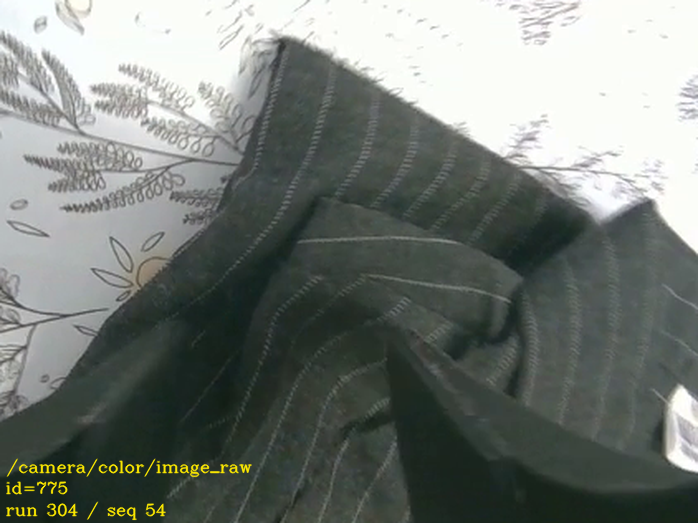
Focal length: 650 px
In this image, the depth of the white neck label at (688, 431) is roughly two hundred six millimetres.
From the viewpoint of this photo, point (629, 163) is two hundred eight millimetres away.
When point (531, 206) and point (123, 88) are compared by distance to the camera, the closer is point (123, 88).
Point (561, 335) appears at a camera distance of one hundred sixty-three millimetres.
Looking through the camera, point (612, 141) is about two hundred three millimetres away.
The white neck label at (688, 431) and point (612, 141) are ninety-one millimetres apart.
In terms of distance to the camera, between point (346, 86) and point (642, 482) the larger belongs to point (346, 86).
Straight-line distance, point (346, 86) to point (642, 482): one hundred fifteen millimetres.
